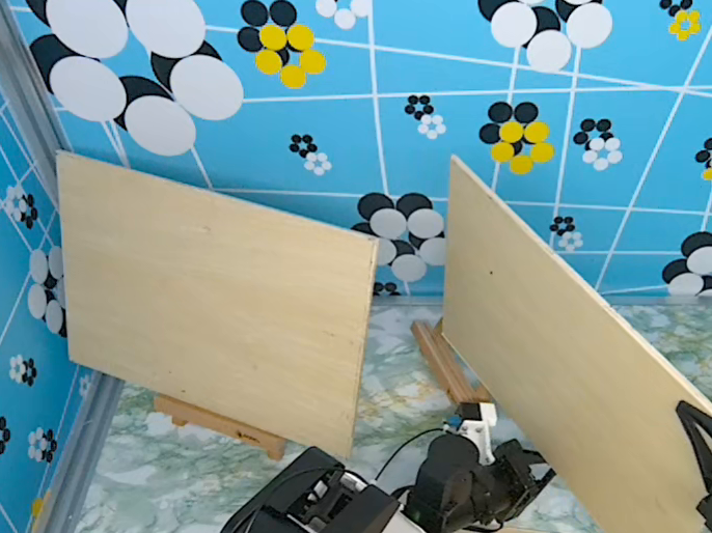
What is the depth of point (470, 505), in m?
0.871
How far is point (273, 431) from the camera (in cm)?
100.0
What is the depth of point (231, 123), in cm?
103.2
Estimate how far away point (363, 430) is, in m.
1.073
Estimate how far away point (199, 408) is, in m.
1.029
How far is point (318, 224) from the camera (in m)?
0.859
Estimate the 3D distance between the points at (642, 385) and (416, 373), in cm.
35.5
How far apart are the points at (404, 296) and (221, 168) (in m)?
0.353
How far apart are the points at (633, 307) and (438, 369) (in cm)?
35.5
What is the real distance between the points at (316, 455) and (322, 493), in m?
0.035
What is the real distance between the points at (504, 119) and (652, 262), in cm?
34.6
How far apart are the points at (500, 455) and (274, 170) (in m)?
0.531
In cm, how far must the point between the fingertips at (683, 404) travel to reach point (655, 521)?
15.6
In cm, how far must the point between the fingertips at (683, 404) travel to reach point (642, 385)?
25.6
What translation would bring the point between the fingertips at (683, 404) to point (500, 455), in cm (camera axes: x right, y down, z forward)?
-13.9, 7.1, 24.2
